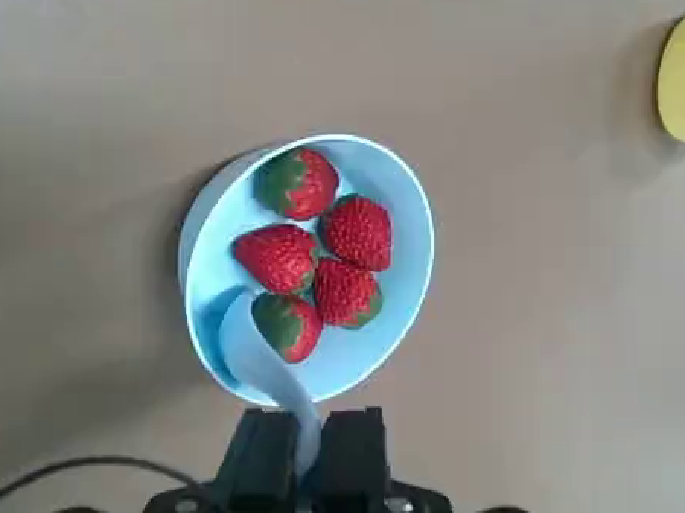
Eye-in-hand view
Query: Looking at the strawberry @ column 279, row 253, how wide is it?
Result: 35mm.
Query: Estimate depth: the strawberry @ column 279, row 253.
Result: 253mm.
